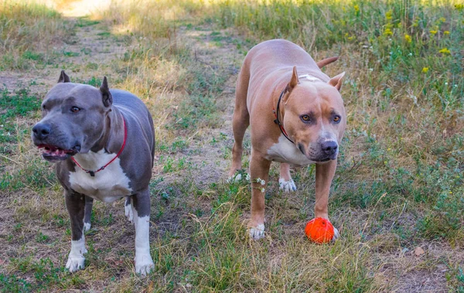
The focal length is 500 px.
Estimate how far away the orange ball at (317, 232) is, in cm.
365.0
